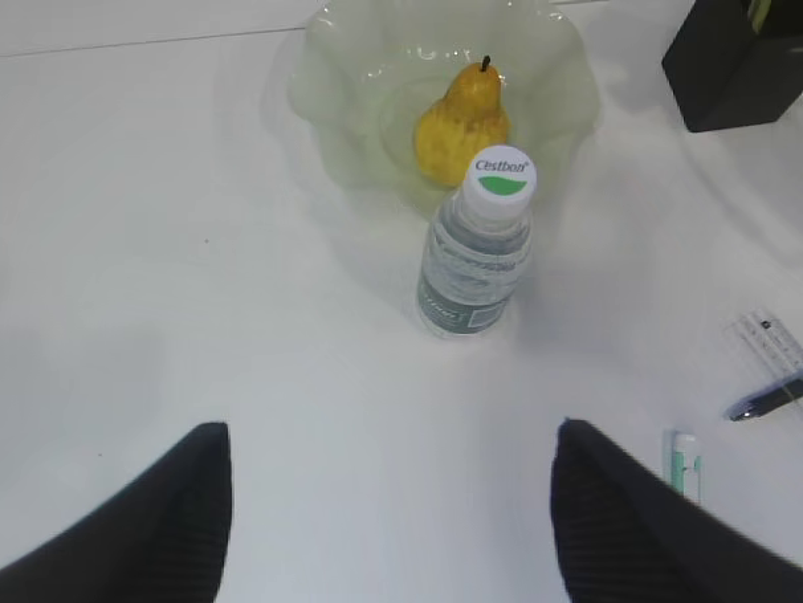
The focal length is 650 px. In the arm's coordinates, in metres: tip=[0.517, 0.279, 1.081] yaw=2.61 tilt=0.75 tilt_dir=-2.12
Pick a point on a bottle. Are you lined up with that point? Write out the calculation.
Bottle: pixel (477, 248)
Going straight down, the gripper lands at: (374, 535)
Error right in the image: about 0.050 m
Error up in the image: about 0.134 m
Image right, in the arm's axes = (cos(yaw), sin(yaw)) = (cos(2.61), sin(2.61)) = (-0.862, 0.507)
Image up, in the arm's axes = (-sin(yaw), cos(yaw)) = (-0.507, -0.862)
Move = error right * image right + error up * image up = 0.050 * (-0.862, 0.507) + 0.134 * (-0.507, -0.862) = (-0.111, -0.090) m
Target = tip + move = (0.517, 0.279) + (-0.111, -0.090) = (0.406, 0.189) m
Distance to move = sqrt((-0.111)^2 + (-0.090)^2) = 0.143 m
Lined up (within 0.02 m)? 0.143 >= 0.02, so no
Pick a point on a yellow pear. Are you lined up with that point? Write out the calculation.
Yellow pear: pixel (465, 122)
Going straight down, the gripper lands at: (374, 535)
Error right in the image: about 0.058 m
Error up in the image: about 0.261 m
Image right, in the arm's axes = (cos(yaw), sin(yaw)) = (cos(2.61), sin(2.61)) = (-0.862, 0.507)
Image up, in the arm's axes = (-sin(yaw), cos(yaw)) = (-0.507, -0.862)
Move = error right * image right + error up * image up = 0.058 * (-0.862, 0.507) + 0.261 * (-0.507, -0.862) = (-0.182, -0.196) m
Target = tip + move = (0.517, 0.279) + (-0.182, -0.196) = (0.335, 0.083) m
Distance to move = sqrt((-0.182)^2 + (-0.196)^2) = 0.267 m
Lined up (within 0.02 m)? 0.267 >= 0.02, so no
